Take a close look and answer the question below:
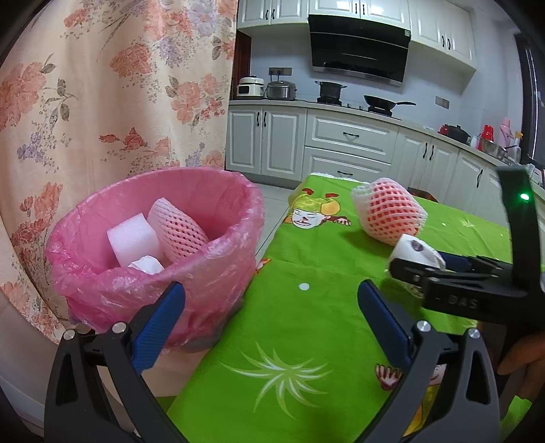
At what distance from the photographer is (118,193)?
0.243 m

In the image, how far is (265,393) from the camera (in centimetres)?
11.8

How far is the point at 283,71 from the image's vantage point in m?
1.795

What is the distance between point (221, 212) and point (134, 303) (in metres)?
0.201

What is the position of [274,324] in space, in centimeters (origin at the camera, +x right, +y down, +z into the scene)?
(0.2, 8.8, 17.1)

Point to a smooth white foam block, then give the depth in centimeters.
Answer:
[131,240], 23.1 centimeters

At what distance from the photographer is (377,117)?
1289mm

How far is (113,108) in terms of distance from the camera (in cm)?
24.7

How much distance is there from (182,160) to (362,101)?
1.961 m

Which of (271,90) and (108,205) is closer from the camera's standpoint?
(108,205)

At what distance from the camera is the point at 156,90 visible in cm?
28.9

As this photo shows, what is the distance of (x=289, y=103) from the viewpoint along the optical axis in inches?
58.42

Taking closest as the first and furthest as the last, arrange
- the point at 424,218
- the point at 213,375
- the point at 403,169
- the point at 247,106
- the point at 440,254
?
the point at 213,375
the point at 440,254
the point at 424,218
the point at 403,169
the point at 247,106

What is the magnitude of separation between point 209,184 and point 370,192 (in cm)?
21.8

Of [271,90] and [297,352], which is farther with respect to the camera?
[271,90]

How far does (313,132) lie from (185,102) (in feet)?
4.396

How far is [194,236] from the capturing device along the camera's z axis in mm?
279

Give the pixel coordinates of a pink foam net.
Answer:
[179, 232]

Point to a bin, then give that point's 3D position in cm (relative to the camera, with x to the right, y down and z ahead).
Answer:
(102,293), at (-9.8, 4.0, 8.7)

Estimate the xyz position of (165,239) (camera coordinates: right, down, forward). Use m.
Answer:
(-0.145, 0.020, 0.262)

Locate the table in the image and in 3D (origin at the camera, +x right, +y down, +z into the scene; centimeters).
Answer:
(307, 341), at (3.0, 9.9, 15.8)
